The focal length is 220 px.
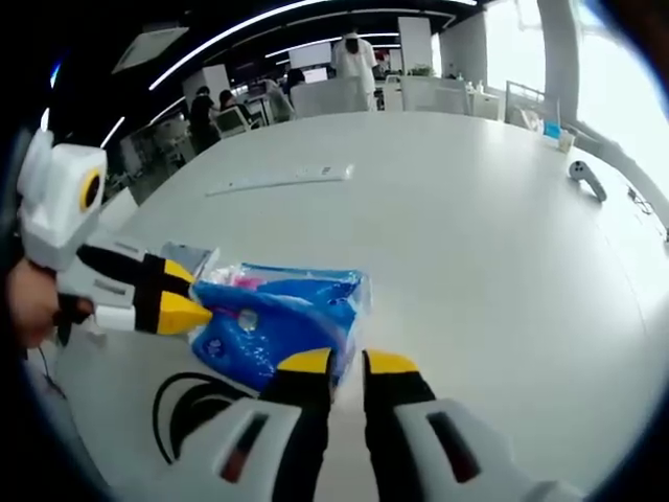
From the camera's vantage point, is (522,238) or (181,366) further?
(522,238)

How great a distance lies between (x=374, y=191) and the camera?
280 mm

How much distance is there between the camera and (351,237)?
0.737ft

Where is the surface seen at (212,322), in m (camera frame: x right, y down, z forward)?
(-0.108, 0.057, 0.151)

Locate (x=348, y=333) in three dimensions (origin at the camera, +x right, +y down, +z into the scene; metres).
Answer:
(0.003, 0.049, 0.128)

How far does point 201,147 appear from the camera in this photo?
273.3cm

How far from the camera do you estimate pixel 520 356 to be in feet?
0.364

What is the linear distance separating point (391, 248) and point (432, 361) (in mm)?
112

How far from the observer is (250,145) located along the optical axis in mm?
598

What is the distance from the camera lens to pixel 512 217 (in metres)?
0.214

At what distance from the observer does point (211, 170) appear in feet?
1.639

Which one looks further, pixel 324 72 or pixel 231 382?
pixel 324 72

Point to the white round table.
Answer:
(470, 261)

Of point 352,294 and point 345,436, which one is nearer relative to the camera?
point 345,436

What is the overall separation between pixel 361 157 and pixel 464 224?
23.4 centimetres

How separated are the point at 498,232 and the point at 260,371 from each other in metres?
0.262

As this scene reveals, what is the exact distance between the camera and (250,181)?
1.225ft

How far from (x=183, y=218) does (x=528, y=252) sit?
21.04 inches

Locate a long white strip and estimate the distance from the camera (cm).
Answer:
(279, 180), 35.0 cm

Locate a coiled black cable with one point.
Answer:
[188, 403]
